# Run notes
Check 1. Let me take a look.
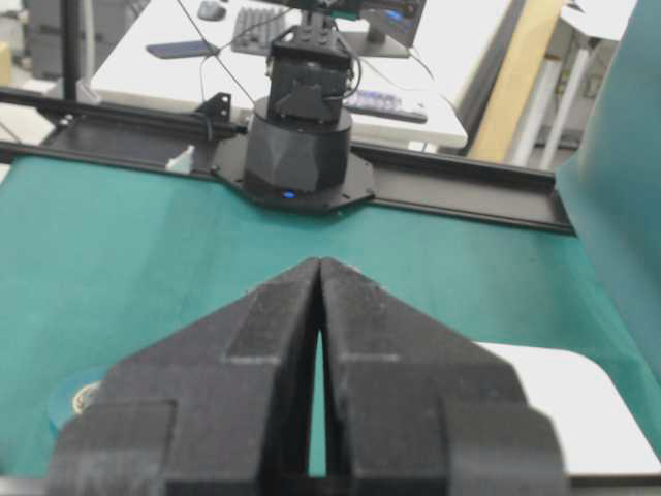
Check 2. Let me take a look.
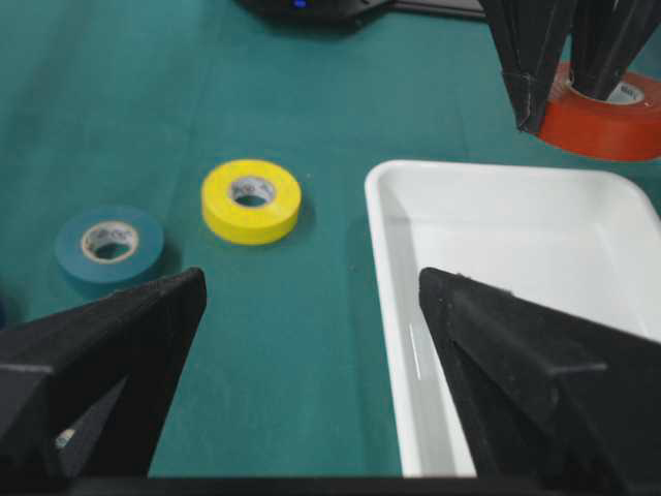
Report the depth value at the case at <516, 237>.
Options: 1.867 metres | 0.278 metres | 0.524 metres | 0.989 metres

0.524 metres

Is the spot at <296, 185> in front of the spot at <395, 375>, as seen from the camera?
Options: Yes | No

No

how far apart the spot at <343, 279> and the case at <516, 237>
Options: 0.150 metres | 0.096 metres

0.150 metres

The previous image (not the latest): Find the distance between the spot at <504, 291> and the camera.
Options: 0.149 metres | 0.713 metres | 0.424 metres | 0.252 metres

0.713 metres

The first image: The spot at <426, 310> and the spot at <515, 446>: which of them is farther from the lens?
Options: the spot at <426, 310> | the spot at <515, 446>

the spot at <426, 310>

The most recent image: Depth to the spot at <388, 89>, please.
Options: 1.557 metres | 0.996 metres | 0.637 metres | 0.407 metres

0.637 metres

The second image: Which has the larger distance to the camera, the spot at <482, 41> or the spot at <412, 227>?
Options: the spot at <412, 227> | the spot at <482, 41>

the spot at <482, 41>

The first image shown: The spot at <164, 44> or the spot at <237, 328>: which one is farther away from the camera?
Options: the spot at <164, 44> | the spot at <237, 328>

the spot at <164, 44>

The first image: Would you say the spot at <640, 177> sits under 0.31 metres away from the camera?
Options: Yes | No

No

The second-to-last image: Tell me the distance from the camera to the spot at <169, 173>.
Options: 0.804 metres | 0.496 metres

0.804 metres

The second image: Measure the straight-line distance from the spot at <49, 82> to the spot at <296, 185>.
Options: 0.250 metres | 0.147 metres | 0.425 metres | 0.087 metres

0.250 metres

